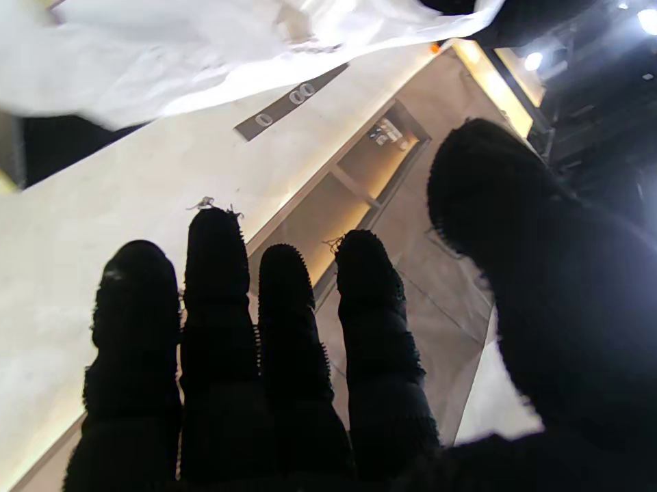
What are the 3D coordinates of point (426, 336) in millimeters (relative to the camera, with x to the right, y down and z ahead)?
(176, 163, 674)

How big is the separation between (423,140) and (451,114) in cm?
17.6

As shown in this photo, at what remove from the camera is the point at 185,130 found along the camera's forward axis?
596 mm

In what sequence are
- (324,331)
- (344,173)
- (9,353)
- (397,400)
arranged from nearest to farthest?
(397,400) < (9,353) < (324,331) < (344,173)

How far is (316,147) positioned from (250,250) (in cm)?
27.1

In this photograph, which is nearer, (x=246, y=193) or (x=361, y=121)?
(x=246, y=193)

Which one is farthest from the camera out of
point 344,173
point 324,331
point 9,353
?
point 344,173

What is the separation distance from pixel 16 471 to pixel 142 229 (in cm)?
29.4

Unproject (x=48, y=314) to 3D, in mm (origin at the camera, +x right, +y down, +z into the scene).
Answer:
(-321, 79, 422)

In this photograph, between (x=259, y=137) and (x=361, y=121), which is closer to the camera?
(x=259, y=137)

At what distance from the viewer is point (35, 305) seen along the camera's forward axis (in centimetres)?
41.9

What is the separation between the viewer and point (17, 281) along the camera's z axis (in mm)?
419

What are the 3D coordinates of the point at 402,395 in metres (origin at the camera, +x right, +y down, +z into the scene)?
(0.021, 0.042, 0.105)

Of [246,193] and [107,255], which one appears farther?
[246,193]

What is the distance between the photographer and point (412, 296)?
2.280 ft

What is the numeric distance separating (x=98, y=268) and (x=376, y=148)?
0.583 m

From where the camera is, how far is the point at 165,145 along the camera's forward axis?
0.570 metres

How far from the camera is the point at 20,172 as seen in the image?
0.819ft

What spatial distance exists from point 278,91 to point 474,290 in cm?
57.1

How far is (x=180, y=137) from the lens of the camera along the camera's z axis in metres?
0.587

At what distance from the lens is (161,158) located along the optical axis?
0.559m

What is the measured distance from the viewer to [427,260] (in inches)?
29.67

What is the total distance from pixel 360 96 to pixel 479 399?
682mm
